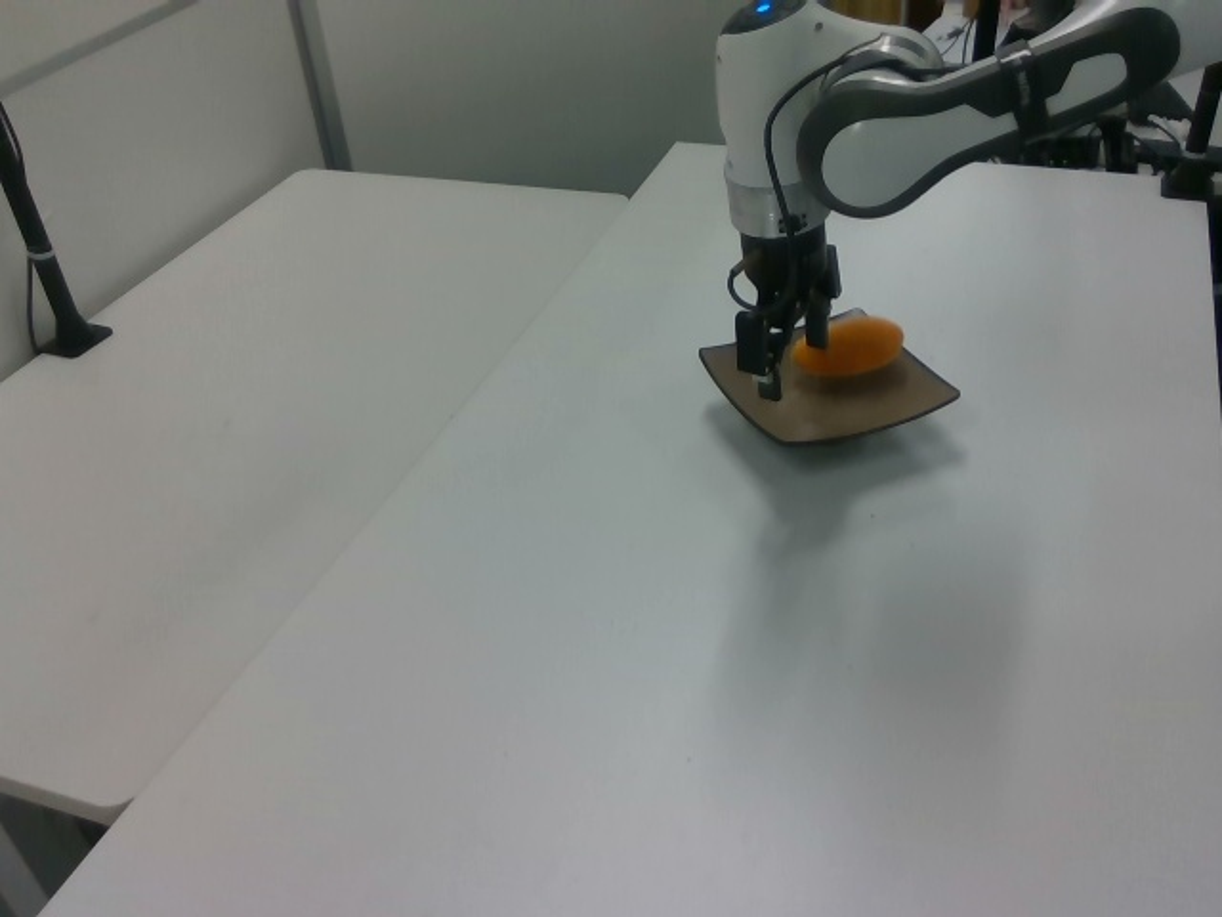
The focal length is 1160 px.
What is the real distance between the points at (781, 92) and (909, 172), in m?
0.135
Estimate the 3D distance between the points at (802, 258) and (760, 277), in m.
0.042
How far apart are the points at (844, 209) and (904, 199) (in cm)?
4.4
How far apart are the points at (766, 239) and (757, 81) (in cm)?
15.7
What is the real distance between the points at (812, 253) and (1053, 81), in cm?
26.6
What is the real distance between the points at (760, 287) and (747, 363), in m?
0.070
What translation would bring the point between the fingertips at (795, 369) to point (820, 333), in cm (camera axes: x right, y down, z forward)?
2.6, -3.6, 1.1
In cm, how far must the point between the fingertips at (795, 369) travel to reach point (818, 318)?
5.5
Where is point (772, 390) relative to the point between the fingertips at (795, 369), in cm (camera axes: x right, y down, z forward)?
-2.8, 2.3, -4.2
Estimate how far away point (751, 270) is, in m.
1.038
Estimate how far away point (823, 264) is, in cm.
103.4
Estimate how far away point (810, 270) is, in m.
1.023
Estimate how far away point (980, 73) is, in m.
0.805
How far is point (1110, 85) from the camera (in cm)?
79.1
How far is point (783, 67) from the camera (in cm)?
90.0
